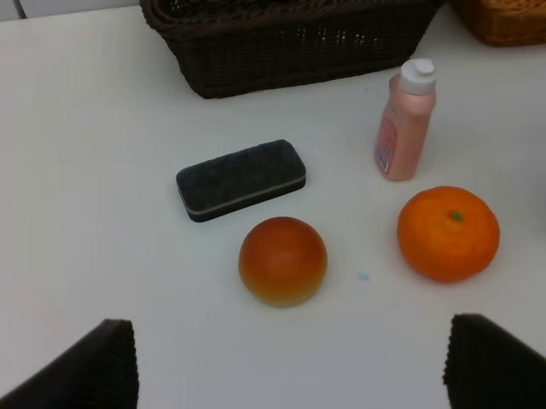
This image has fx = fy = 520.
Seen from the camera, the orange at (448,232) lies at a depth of 14 in.
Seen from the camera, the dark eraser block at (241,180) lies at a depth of 16 in.
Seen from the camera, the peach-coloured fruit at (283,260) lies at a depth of 13 in.
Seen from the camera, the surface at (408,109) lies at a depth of 15 in.
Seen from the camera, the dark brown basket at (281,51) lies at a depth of 19 in.
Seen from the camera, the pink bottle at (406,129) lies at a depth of 15 in.
